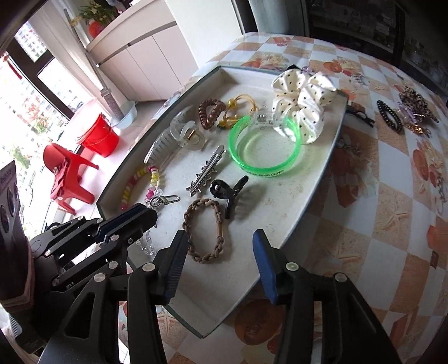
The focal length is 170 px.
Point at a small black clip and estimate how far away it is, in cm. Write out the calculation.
Location: (220, 188)
Edges: (210, 184), (235, 197)
Size in pixels = √((235 − 210)² + (197 − 184)²) = 28 px
Real size ≈ 2.5 cm
Distance from the camera = focal length × real size / size in pixels = 170 × 2.5 / 28 = 15.2 cm
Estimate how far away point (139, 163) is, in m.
0.218
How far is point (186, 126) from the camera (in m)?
0.180
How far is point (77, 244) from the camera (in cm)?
10.7
